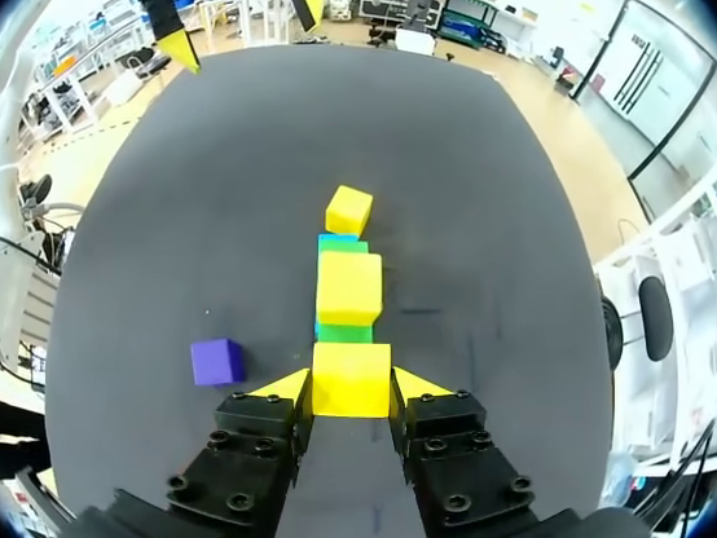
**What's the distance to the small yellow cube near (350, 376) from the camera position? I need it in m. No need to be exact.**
0.10 metres

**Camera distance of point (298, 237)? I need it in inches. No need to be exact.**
9 inches

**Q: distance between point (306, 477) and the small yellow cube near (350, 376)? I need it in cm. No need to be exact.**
13 centimetres

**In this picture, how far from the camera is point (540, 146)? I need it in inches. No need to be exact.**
14 inches

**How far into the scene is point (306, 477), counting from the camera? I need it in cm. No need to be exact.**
16 centimetres

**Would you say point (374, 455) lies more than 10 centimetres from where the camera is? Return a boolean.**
true

